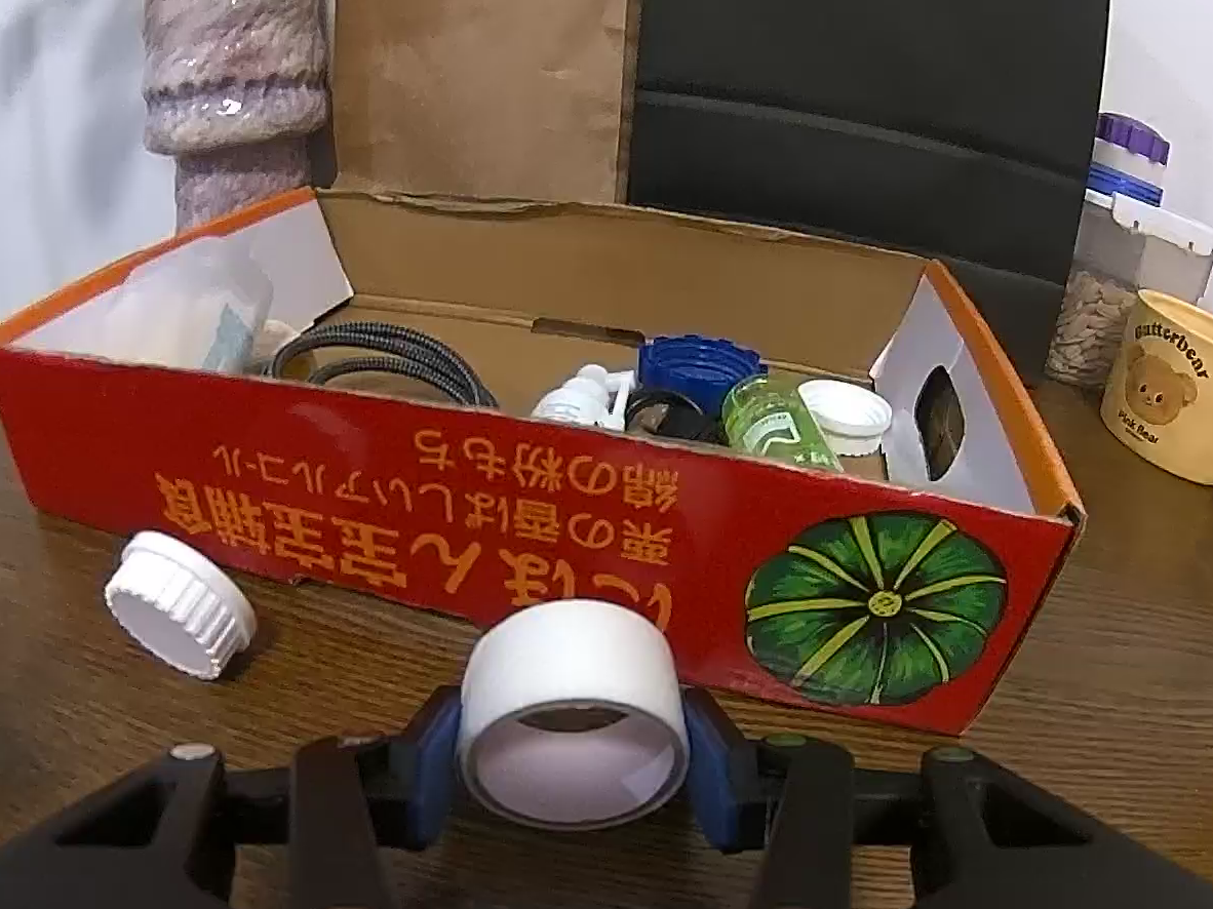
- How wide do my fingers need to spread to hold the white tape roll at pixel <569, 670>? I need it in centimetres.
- 3.7 cm
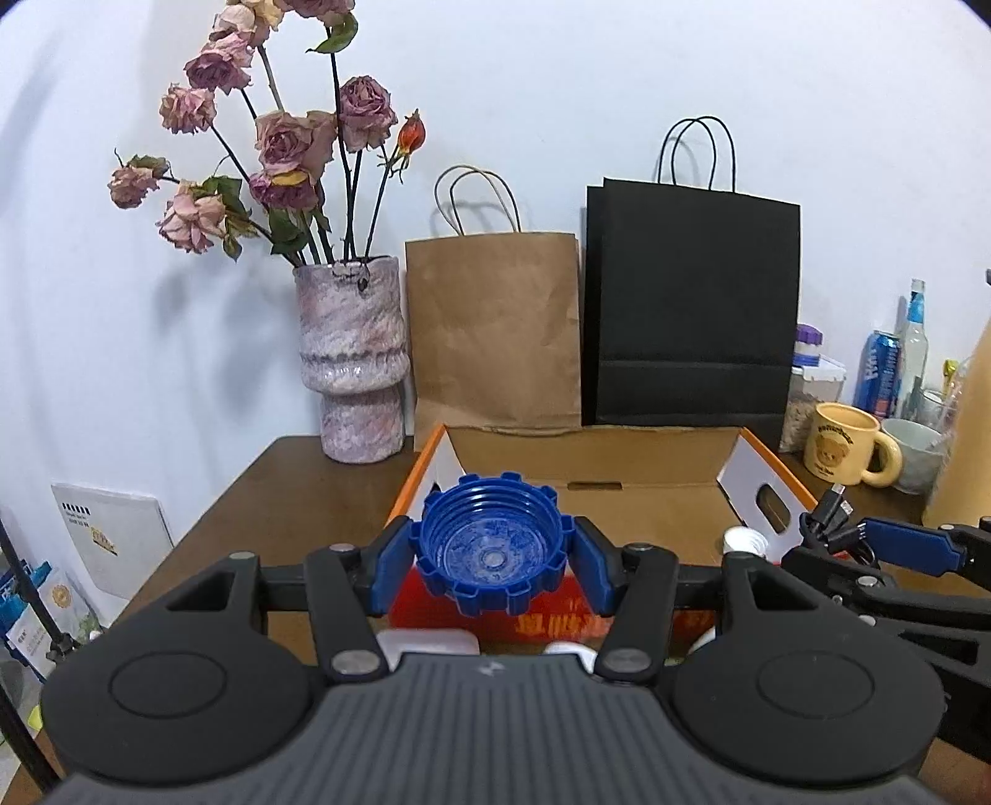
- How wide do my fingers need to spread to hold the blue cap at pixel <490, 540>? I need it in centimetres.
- 4.8 cm
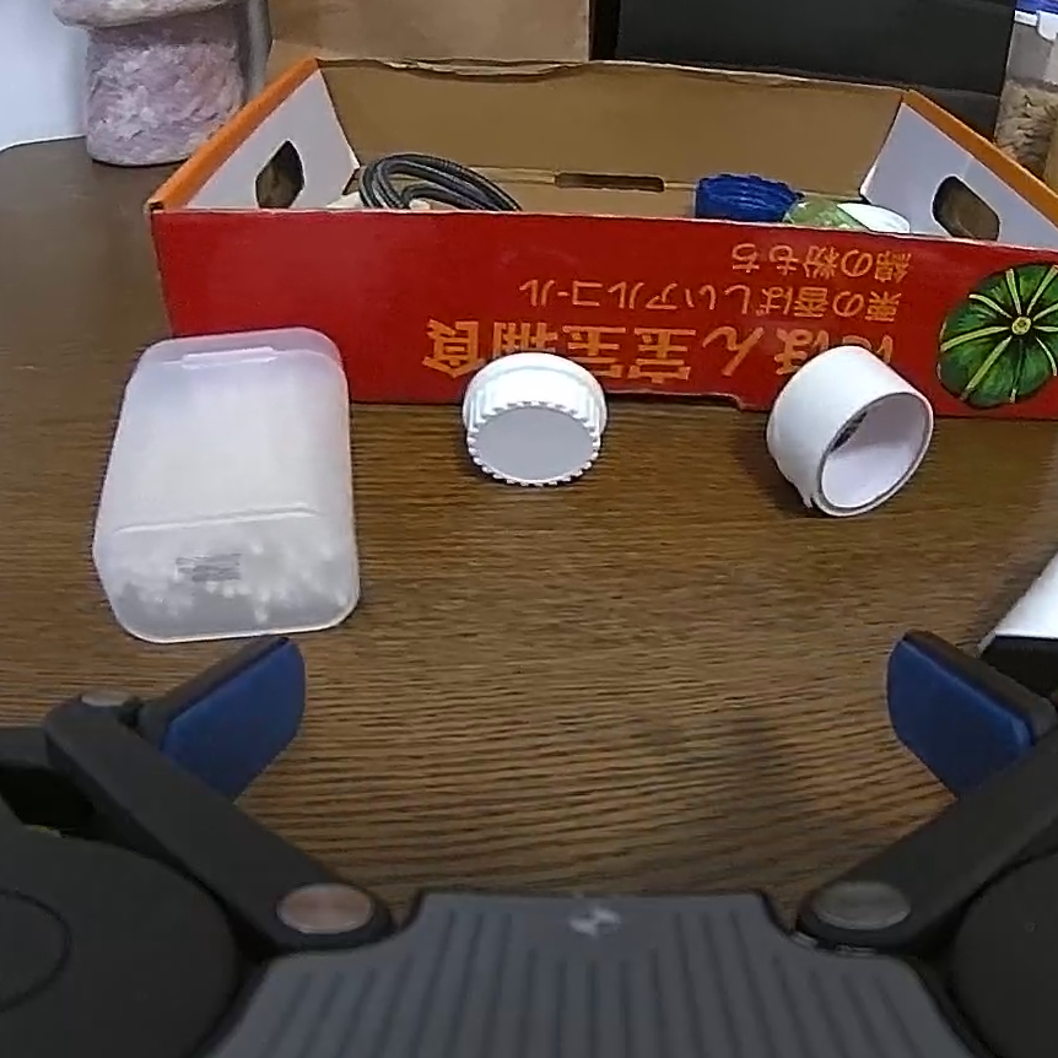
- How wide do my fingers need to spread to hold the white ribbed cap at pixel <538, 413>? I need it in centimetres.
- 3.9 cm
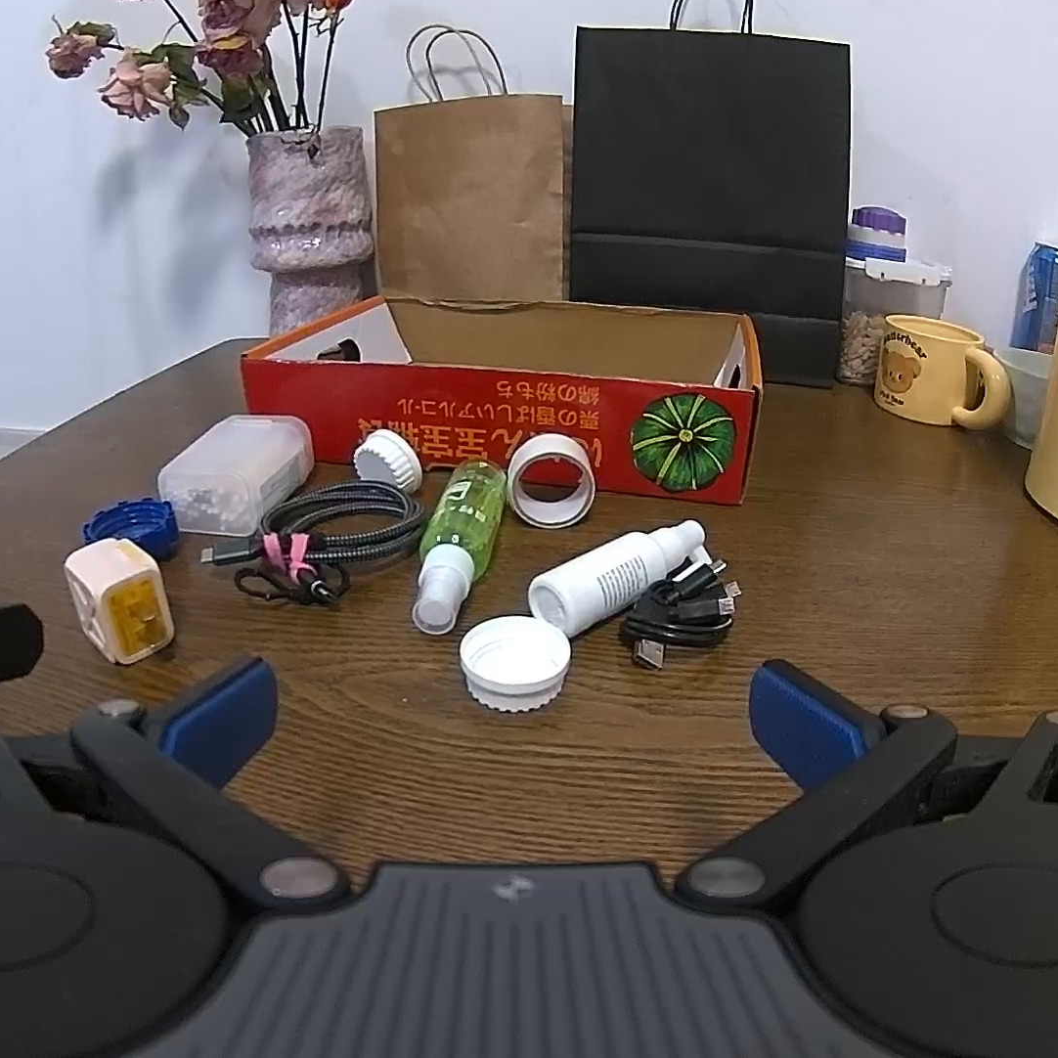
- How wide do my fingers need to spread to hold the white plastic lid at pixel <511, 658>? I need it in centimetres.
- 3.9 cm
